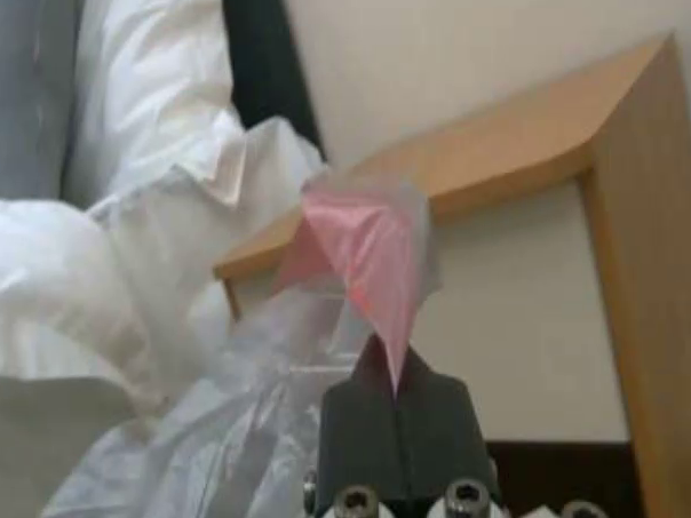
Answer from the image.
Prompt: Answer this for the image: the spot at 629,176 closer to the camera than the spot at 352,105?
Response: Yes.

Prompt: Give me the direct distance from the spot at 629,176 to the spot at 468,120. Round it. Reply in plain English.
Response: Looks like 12 in.

Prompt: In terms of distance to the camera, which is greater: the spot at 320,32 or the spot at 597,390? Reply in plain English.
Response: Looks like the spot at 320,32.

Prompt: Distance from camera: which is greater, the spot at 418,397 or the spot at 225,272? Reply in plain English.
Response: The spot at 225,272 is the farther one.

Prompt: What's the length of the vector from the spot at 418,397 to the spot at 320,32? Round it. Reply in plain English.
Response: Around 31 in.

Prompt: The spot at 468,120 — depth? Round it. Reply in plain English.
Response: Close to 27 in.

Prompt: Give the 3D distance separating the spot at 597,390 and the spot at 225,272. Round it. Reply in plain English.
Response: That's roughly 14 in.

